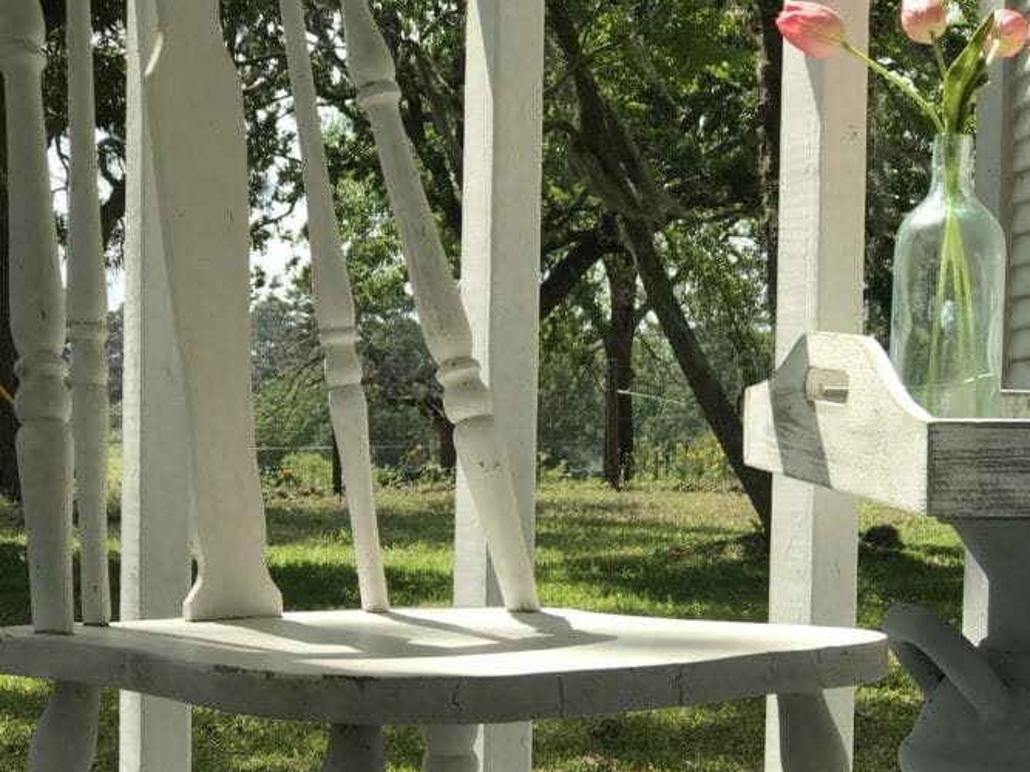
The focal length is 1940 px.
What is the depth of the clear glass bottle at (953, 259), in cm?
147.2
